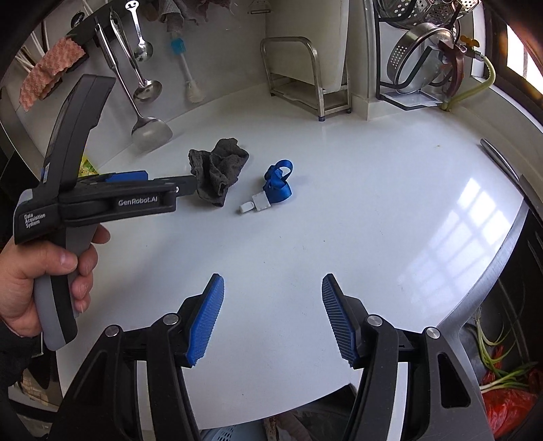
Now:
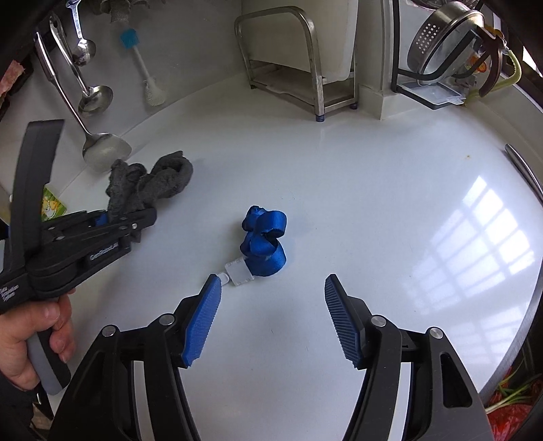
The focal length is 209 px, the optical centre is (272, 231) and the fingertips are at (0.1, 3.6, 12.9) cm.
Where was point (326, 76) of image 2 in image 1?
[325, 88]
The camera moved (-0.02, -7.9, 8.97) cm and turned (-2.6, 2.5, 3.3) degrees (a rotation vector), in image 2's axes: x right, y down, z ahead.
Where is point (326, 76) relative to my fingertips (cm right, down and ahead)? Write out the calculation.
In image 1: (325, 88)
Lens distortion: significant, but it mostly cancels in the depth
With the camera's turn undone = (325, 88) rotated by (2.6, -2.5, -3.3) degrees = (308, 72)
Shift in x = 308 - 326 = -18 px
Pixels from centre = 308 - 272 = 36 px
Depth = (focal length * move right - pixels from centre * move ahead) / shift = (209 * (-0.02) - 36 * 8.97) / (-18) = (-4.18 - 322.92) / (-18) = -327.1 / (-18) = 18.2 cm
Right of the camera ≈ 6.1 cm
Down from the camera ≈ -17.5 cm
From the fingertips = (right, down, depth) - fingertips = (6.1, -17.5, 18.2) - (0.1, 3.6, 12.9) = (6.0, -21.1, 5.3) cm
Between the fingers? no
